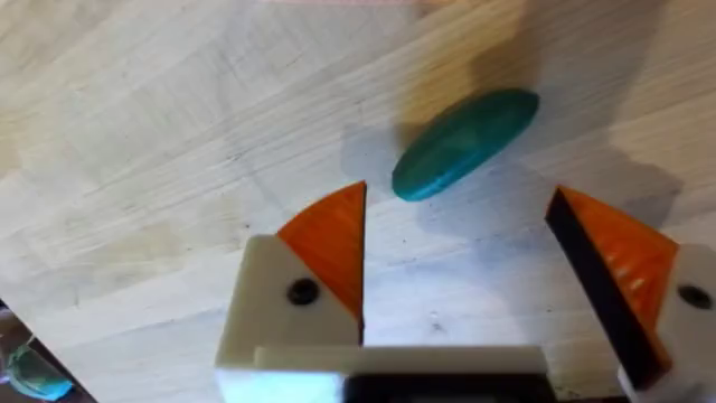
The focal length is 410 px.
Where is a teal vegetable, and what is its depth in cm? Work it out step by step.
Pixel: (476, 128)
Opposite edges: (393, 186), (528, 92)
Size in pixels = √((528 - 393)² + (186 - 92)²) = 165 px
Real size ≈ 8.5 cm
Distance = focal length · real size / size in pixels = 410 · 8.5 / 165 = 21.1 cm
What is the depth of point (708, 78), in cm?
19.2
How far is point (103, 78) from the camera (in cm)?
28.8
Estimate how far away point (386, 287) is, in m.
0.29
